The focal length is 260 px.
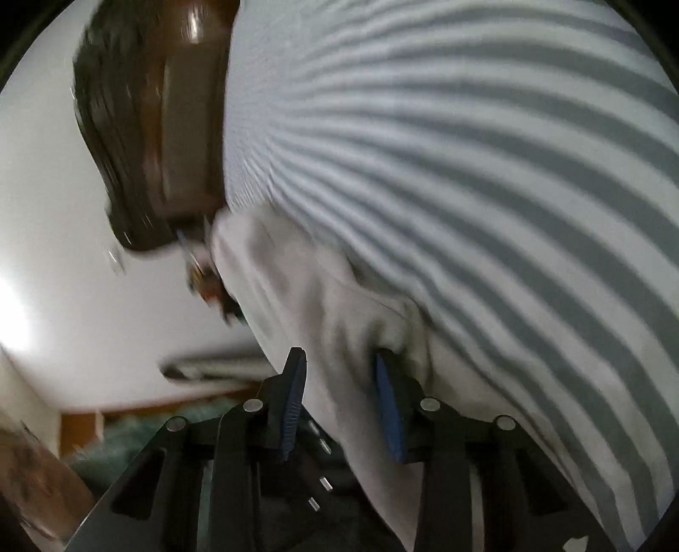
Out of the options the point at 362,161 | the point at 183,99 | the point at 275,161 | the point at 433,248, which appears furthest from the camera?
the point at 183,99

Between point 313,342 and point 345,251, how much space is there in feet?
0.176

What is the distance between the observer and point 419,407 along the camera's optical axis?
0.249 feet

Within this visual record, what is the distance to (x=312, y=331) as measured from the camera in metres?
0.128

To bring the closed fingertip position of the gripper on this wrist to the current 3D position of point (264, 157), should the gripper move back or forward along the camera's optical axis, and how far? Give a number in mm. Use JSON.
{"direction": "forward", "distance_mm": 144}

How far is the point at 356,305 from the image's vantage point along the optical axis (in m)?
0.121

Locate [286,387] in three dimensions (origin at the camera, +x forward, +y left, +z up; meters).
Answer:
(0.089, 0.019, -0.036)

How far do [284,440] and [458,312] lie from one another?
0.069 meters

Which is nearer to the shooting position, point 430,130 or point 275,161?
point 430,130

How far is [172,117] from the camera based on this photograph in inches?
30.15

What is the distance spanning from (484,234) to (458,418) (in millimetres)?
56

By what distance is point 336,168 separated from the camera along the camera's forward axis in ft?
0.436

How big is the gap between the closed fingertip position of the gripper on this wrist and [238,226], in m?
0.136

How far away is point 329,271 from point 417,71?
0.348ft

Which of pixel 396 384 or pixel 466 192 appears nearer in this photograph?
pixel 466 192

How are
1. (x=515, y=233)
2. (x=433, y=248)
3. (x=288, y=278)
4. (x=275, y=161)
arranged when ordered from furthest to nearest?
1. (x=275, y=161)
2. (x=288, y=278)
3. (x=433, y=248)
4. (x=515, y=233)

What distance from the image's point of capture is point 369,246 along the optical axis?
0.122m

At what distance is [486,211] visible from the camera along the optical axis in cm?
6.2

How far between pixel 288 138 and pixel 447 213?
0.574 feet

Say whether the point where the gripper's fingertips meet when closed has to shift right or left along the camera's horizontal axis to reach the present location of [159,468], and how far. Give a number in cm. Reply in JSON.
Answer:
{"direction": "left", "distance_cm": 5.2}

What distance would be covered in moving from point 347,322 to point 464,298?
0.191 ft

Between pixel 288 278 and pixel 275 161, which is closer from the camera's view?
pixel 288 278

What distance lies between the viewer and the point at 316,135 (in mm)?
146

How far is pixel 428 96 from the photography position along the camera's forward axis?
0.066 m

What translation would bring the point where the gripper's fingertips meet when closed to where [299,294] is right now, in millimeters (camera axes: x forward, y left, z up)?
(8, 22, 34)

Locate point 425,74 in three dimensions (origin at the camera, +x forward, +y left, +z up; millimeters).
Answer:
(63, -30, 74)

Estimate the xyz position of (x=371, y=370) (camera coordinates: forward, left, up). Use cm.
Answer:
(11.9, -1.5, -3.8)
